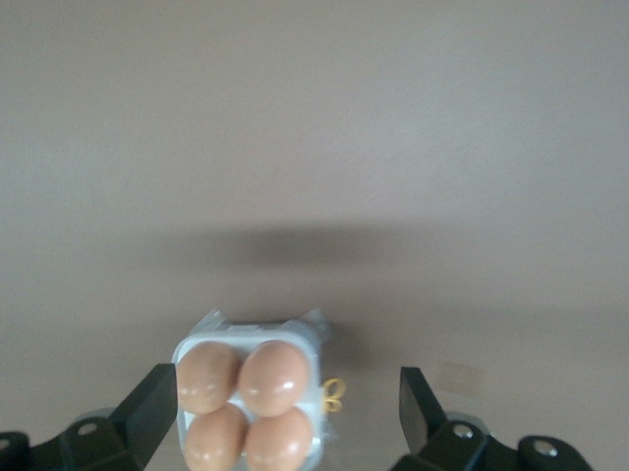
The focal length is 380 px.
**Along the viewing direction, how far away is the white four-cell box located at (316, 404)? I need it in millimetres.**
252 mm.

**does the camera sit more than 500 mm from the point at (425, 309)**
No.

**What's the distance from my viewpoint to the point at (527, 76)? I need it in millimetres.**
251 mm.

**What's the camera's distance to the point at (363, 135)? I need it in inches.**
10.6 in.

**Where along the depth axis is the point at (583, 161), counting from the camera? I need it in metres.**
0.252 m.

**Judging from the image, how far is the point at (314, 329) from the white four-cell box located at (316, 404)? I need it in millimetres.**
55 mm.

